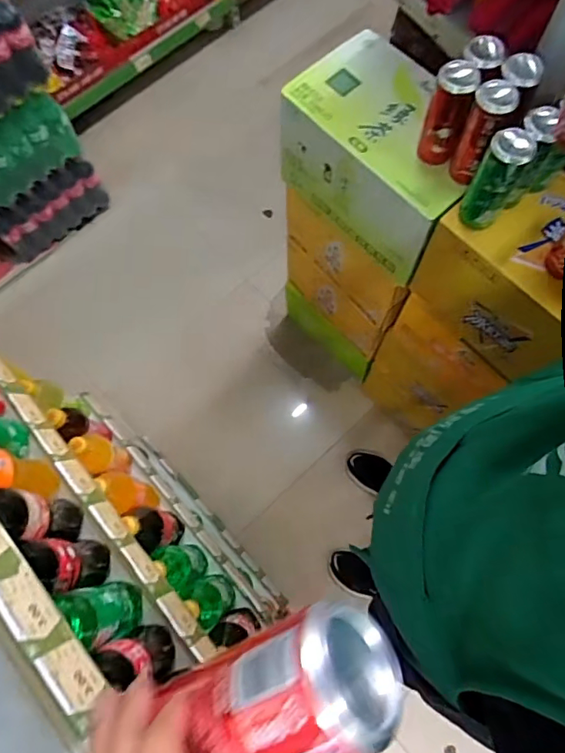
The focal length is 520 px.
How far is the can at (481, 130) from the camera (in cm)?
74.3
